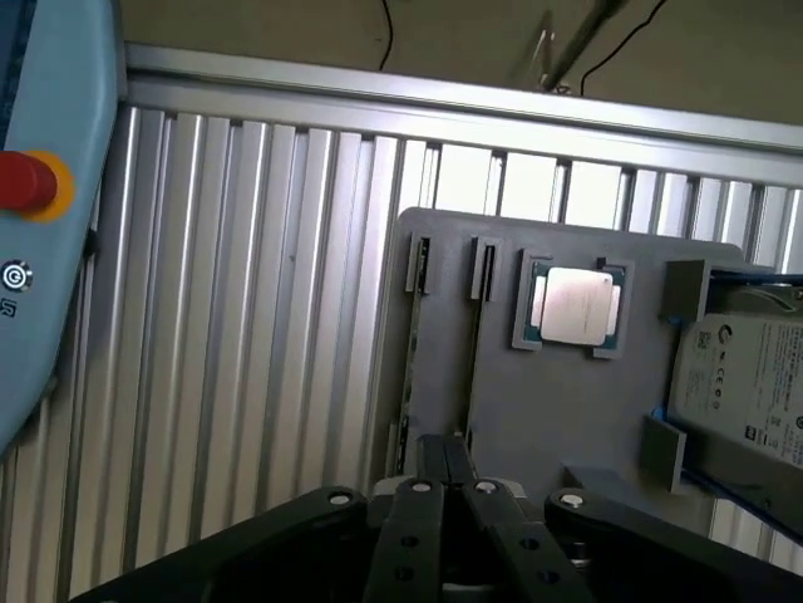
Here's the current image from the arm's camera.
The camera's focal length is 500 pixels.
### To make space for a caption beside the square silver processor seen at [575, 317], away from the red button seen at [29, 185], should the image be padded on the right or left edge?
Right

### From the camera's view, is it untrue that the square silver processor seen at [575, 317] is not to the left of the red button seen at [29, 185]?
No

